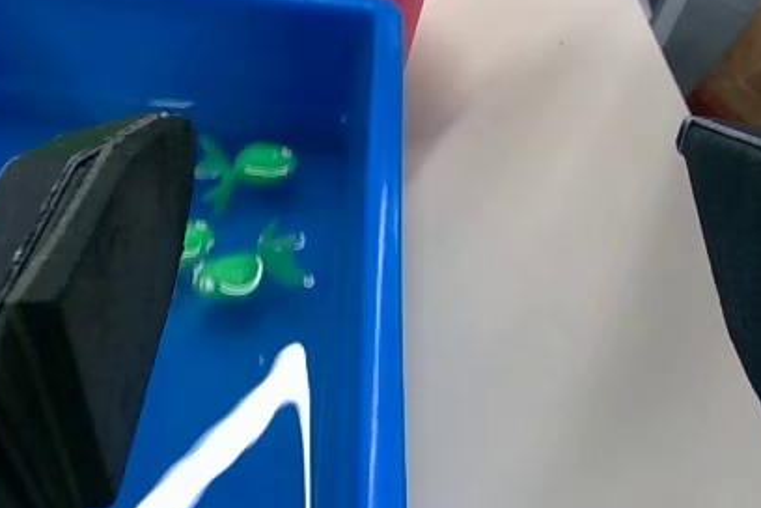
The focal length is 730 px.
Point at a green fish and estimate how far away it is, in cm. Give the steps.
Position in the image: (230, 277)
Opposite edges: (197, 271), (293, 254)
Apparent size = √((293 - 197)² + (271 - 254)²) = 97 px
Actual size ≈ 3.1 cm
Depth = focal length · actual size / apparent size = 730 · 3.1 / 97 = 23.3 cm
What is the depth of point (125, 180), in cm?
7.0
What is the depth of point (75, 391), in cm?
6.1
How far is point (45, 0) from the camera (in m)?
0.243
